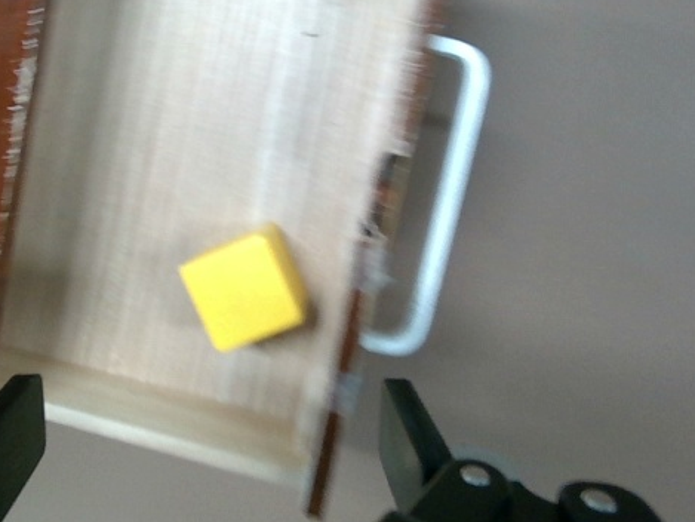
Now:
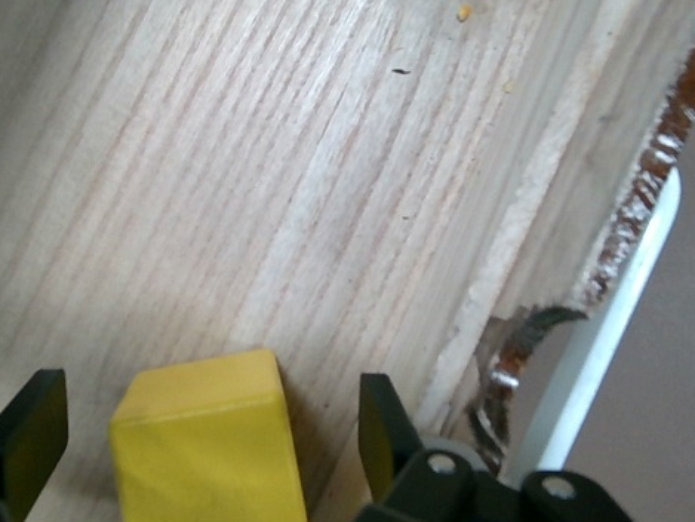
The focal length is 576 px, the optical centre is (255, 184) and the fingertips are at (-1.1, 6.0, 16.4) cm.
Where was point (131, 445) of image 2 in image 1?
[197, 280]
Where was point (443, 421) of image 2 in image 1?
[359, 234]
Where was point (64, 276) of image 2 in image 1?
[147, 207]
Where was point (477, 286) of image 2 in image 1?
[363, 155]
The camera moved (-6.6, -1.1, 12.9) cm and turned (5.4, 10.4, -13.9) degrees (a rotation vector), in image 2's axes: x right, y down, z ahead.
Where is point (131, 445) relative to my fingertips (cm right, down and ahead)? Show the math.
Match in image 1: (197, 280)
Lens distortion: small
Without the rotation = (197, 280) rotated by (-5.4, -10.4, 13.9) degrees = (57, 310)
Shift in y = 310 - 445 = -135 px
Pixels from centre = 310 - 184 = 126 px
Depth = (focal length · move down - pixels from centre · move ahead) / shift = (576 · (-1.1) - 126 · 12.9) / (-135) = (-633.6 - 1625.4) / (-135) = -2259 / (-135) = 16.7 cm
Right of the camera = (x - centre x) · depth / focal length = (131 - 255) · 16.7 / 576 = -3.6 cm
Down from the camera = (y - centre y) · depth / focal length = (445 - 184) · 16.7 / 576 = 7.6 cm
From the fingertips = (right, down, depth) - fingertips = (-3.6, 7.6, 16.7) - (-1.1, 6.0, 16.4) = (-2.5, 1.6, 0.3) cm
If I closed now, would that point be between the fingertips? maybe
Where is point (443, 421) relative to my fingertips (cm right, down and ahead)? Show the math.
Match in image 1: (359, 234)
Lens distortion: small
Without the rotation = (359, 234) rotated by (-5.4, -10.4, 13.9) degrees = (233, 299)
Shift in x = 233 - 443 = -210 px
Pixels from centre = 233 - 255 = -22 px
Depth = (focal length · move right - pixels from centre · move ahead) / shift = (576 · (-6.6) - (-22) · 12.9) / (-210) = (-3801.6 - (-283.8)) / (-210) = -3517.8 / (-210) = 16.8 cm
Right of the camera = (x - centre x) · depth / focal length = (443 - 255) · 16.8 / 576 = 5.5 cm
Down from the camera = (y - centre y) · depth / focal length = (421 - 184) · 16.8 / 576 = 6.9 cm
From the fingertips = (right, down, depth) - fingertips = (5.5, 6.9, 16.8) - (-1.1, 6.0, 16.4) = (6.6, 0.9, 0.4) cm
If I closed now, would that point be between the fingertips? no
